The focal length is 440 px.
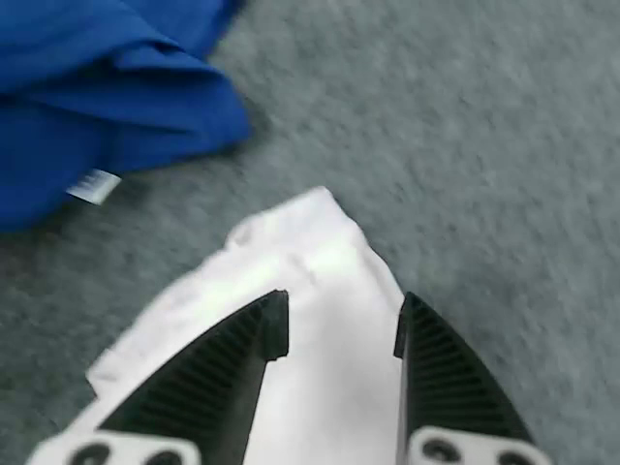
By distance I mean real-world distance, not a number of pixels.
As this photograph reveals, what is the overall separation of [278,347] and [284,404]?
3.62 inches

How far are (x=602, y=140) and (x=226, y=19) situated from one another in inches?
8.21

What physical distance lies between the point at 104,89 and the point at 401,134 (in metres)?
0.13

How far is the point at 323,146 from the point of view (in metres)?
0.21

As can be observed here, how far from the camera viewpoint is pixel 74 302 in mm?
185

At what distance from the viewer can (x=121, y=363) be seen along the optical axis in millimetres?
183

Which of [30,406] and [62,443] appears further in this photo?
[30,406]

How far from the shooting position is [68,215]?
7.30 inches

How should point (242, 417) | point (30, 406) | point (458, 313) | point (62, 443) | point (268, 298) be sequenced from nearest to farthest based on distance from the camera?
point (62, 443) < point (242, 417) < point (268, 298) < point (30, 406) < point (458, 313)

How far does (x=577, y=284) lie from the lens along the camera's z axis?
23.6 cm

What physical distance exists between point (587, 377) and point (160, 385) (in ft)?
0.77

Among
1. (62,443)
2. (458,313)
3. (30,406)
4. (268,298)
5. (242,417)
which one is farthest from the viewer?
(458,313)

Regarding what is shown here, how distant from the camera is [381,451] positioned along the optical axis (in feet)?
0.68

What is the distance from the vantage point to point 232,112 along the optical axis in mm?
176

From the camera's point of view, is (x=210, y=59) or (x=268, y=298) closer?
(x=268, y=298)

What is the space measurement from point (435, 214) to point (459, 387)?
5.48 inches

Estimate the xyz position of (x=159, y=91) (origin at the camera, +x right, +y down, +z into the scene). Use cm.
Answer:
(-5.9, -5.2, 16.3)

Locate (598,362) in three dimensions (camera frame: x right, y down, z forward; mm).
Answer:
(151, 70, 237)

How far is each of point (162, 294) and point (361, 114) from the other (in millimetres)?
126

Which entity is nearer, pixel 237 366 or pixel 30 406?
pixel 237 366

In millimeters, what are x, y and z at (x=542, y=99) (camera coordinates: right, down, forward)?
(120, -72, 236)

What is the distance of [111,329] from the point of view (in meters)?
0.19

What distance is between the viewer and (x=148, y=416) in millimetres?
81
